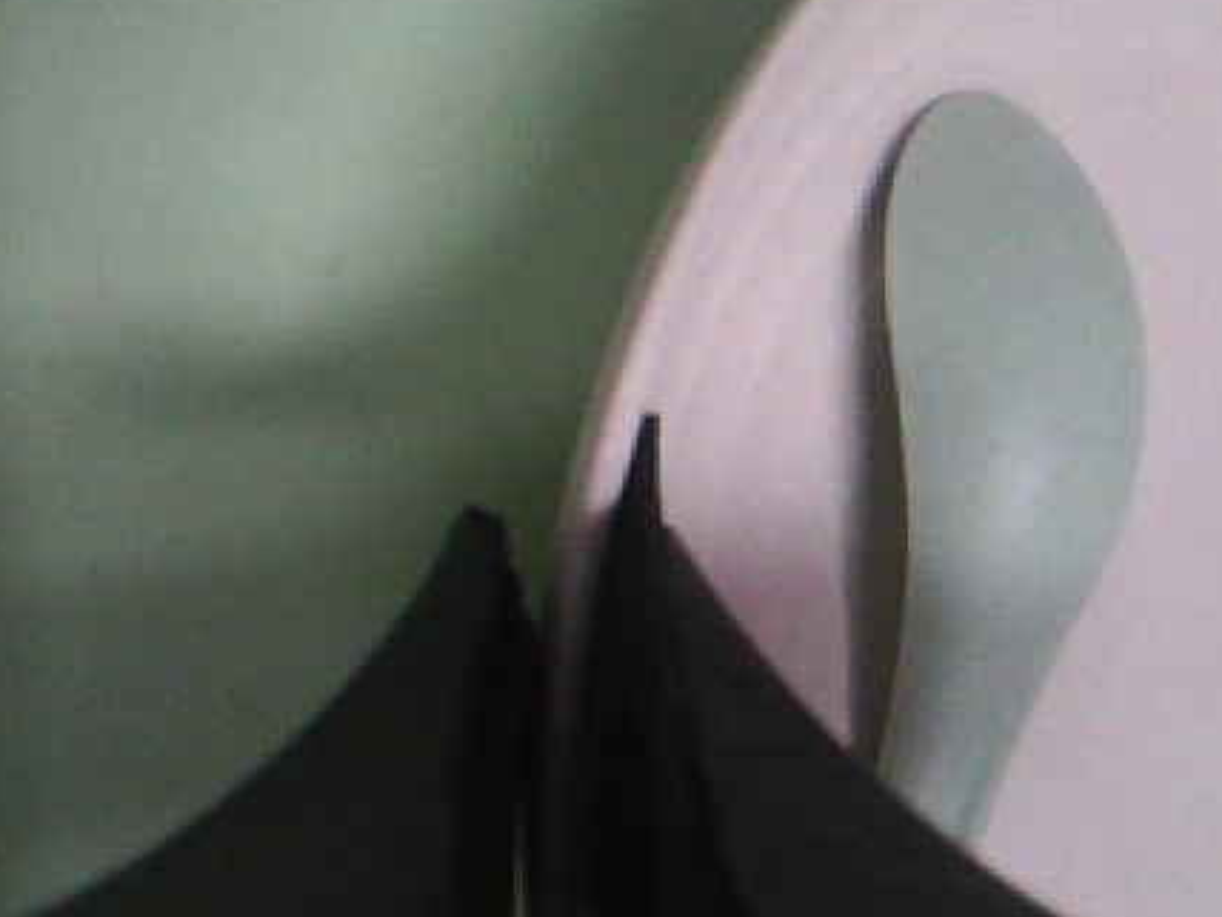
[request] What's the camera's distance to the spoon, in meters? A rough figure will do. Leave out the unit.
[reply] 0.17
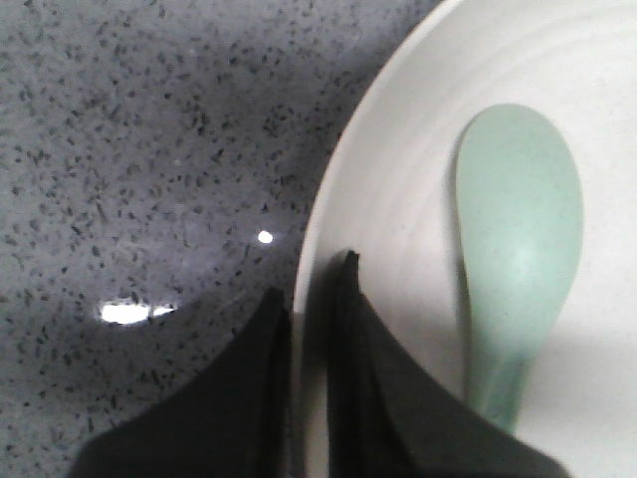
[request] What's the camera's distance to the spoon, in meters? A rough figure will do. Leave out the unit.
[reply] 0.15
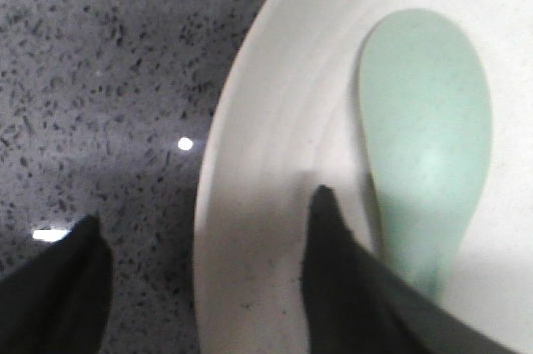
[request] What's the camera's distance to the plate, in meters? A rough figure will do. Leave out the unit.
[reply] 0.13
